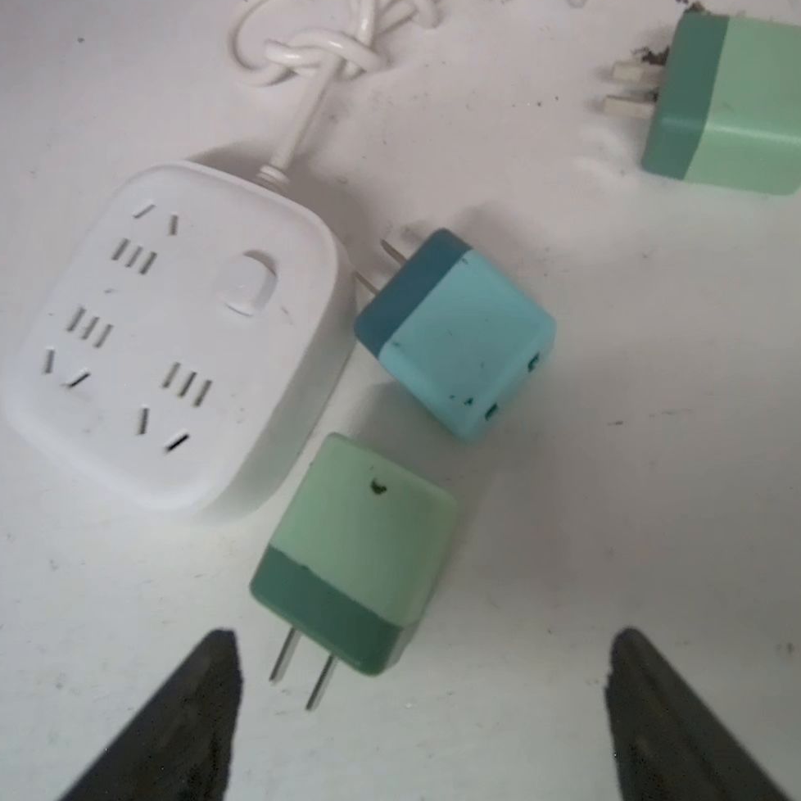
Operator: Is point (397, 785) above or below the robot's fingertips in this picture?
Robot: Below.
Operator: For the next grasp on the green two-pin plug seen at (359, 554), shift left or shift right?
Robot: Left.
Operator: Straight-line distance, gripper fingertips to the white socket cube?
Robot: 112 mm.
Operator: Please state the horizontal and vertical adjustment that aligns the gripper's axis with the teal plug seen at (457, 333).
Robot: 11 mm to the right; 21 mm up.
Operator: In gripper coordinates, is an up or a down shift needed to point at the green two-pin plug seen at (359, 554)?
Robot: Down.
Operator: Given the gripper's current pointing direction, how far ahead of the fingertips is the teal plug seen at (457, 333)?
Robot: 74 mm.
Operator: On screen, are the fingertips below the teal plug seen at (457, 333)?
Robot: Yes.
